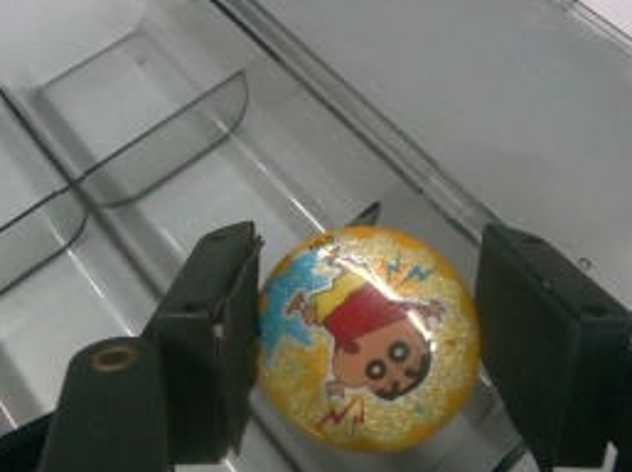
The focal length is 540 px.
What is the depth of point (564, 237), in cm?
16.8
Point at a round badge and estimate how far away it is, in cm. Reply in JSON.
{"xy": [370, 342], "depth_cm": 8.6}
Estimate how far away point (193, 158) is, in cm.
17.5
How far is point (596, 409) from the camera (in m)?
0.069
